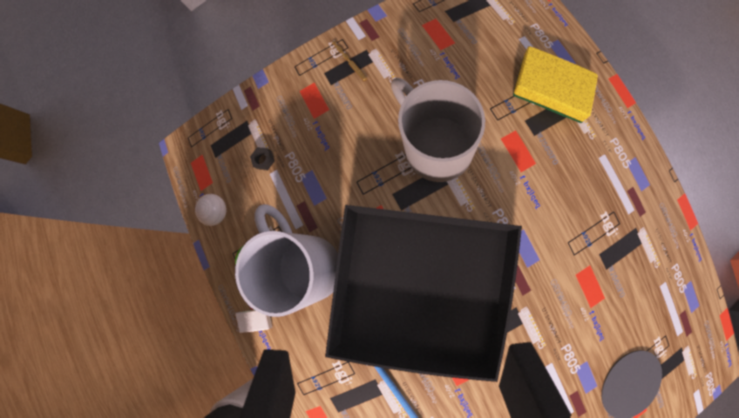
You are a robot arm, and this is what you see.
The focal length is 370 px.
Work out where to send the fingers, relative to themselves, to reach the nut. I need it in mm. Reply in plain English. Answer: The move is 151 millimetres to the left, 15 millimetres up and 343 millimetres forward.
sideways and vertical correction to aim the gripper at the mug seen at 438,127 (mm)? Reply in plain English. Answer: Jog 69 millimetres to the right and 53 millimetres up.
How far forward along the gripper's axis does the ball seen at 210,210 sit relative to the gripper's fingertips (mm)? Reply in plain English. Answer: Approximately 296 millimetres.
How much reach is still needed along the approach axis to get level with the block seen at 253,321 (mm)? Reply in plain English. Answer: 254 millimetres.
